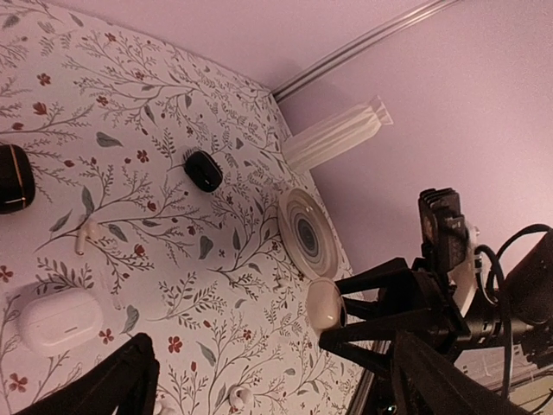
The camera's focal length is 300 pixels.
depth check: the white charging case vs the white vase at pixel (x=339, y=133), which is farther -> Comparing how far the white charging case and the white vase at pixel (x=339, y=133) are from the camera, the farther is the white vase.
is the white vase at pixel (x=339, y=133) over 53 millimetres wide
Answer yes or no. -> Yes.
